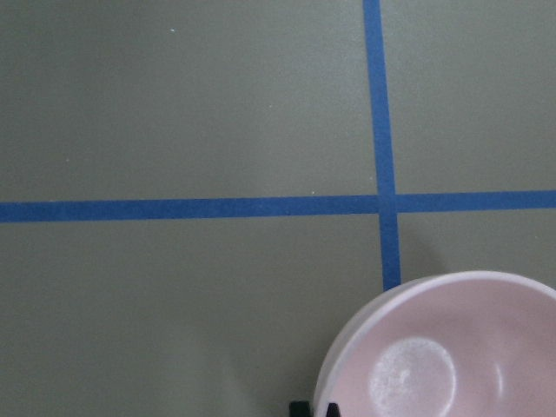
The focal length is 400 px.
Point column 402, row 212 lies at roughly 21 cm from the camera.
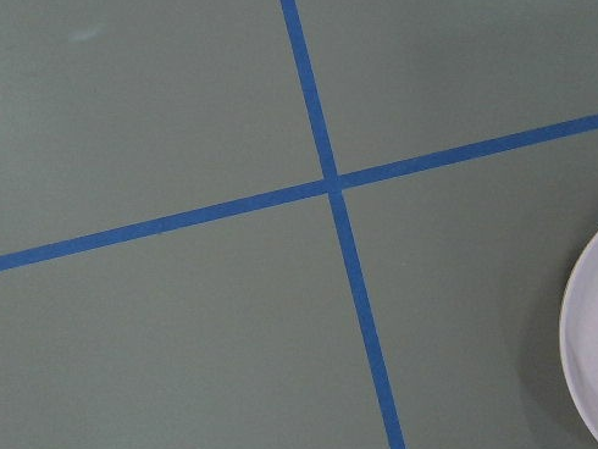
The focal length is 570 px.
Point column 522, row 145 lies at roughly 39 cm from the camera.
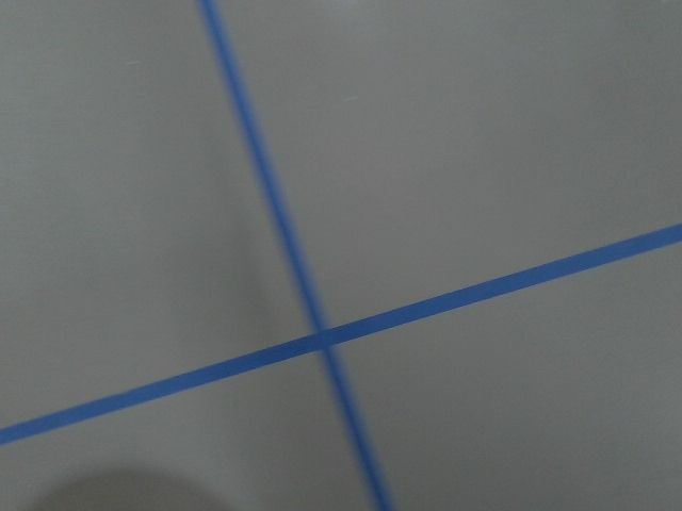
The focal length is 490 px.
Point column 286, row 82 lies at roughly 31 cm from the camera.
